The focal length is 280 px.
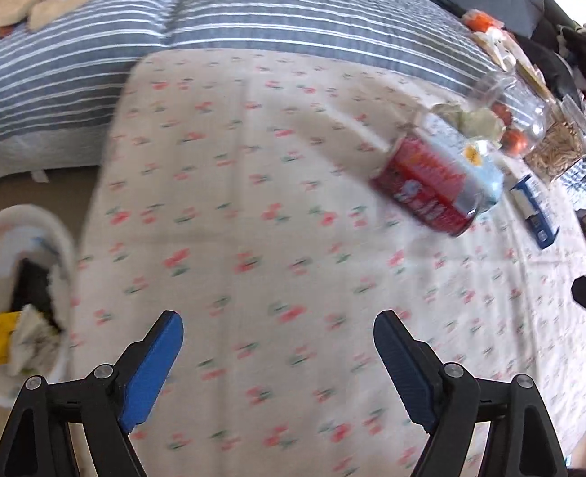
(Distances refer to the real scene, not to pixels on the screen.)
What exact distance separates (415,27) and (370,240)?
14.55 inches

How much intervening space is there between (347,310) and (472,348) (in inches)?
4.79

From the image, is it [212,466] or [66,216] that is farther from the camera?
[66,216]

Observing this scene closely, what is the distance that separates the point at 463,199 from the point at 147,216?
0.763 feet

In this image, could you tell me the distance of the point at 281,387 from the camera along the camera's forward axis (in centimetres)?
14.6

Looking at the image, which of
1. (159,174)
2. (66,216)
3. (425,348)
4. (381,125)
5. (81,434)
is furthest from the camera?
(66,216)

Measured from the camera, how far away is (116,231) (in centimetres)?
16.8

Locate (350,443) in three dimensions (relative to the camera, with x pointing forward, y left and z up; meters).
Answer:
(0.137, -0.038, -0.129)

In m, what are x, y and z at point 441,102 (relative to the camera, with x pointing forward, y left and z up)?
(0.304, -0.205, 0.184)

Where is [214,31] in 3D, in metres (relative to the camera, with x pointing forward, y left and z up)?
(0.261, 0.093, 0.256)

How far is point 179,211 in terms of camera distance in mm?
180

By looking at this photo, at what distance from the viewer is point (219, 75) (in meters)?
0.242

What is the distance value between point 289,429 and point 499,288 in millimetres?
224

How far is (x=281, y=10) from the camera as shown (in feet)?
0.876

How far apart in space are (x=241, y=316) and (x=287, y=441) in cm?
8.4

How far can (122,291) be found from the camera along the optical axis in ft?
0.499

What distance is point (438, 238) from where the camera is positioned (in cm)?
21.5

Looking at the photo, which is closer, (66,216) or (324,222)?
(324,222)

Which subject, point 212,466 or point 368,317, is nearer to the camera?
point 212,466

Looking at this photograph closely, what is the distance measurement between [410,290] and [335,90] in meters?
0.215

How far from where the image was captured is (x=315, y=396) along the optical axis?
0.147 m

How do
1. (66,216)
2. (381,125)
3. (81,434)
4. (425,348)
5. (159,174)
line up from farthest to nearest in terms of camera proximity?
(66,216), (381,125), (159,174), (81,434), (425,348)

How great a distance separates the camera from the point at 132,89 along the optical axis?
0.721ft
